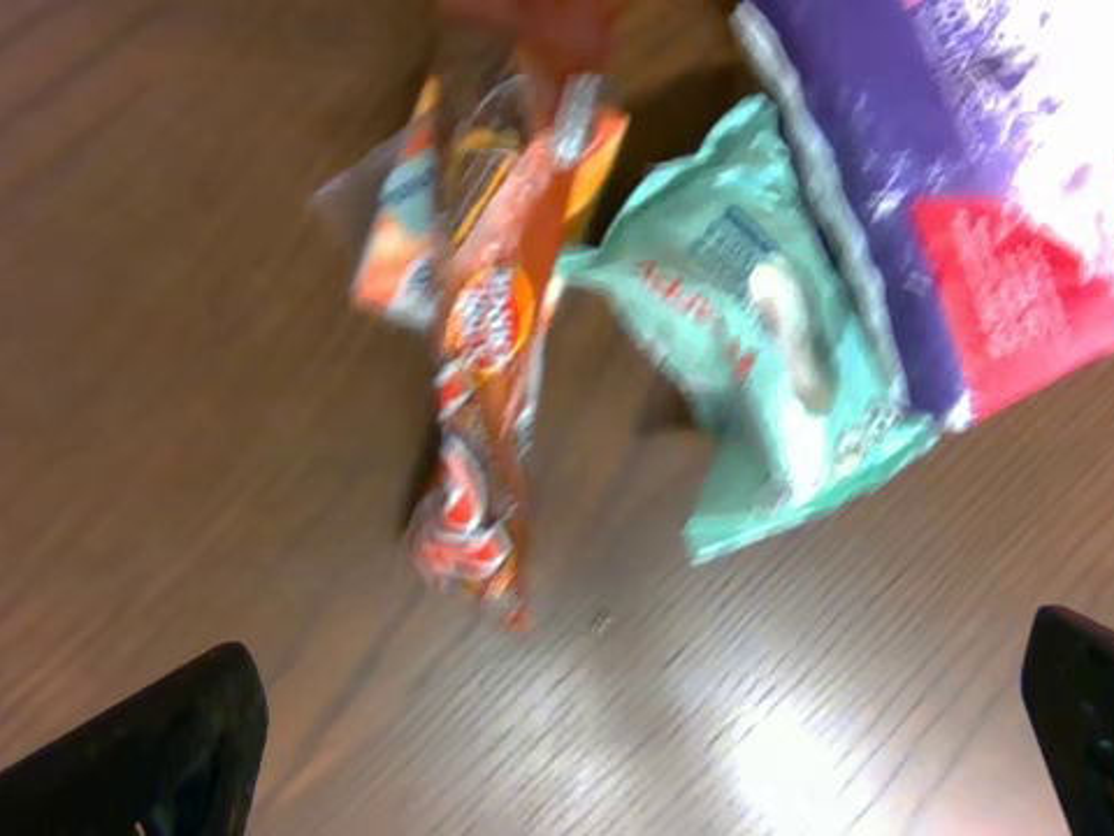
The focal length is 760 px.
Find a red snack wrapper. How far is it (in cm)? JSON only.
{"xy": [523, 47], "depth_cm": 17.7}
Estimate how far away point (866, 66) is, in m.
0.189
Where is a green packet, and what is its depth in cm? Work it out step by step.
Location: (709, 268)
Edge pixels: (653, 172), (825, 514)
Apparent size = sqrt((825 - 653)^2 + (514 - 172)^2) = 383 px
Physical size ≈ 10.9 cm
Distance = focal length * physical size / apparent size = 760 * 10.9 / 383 = 21.6 cm
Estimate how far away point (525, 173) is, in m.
0.178
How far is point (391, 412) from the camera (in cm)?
24.5
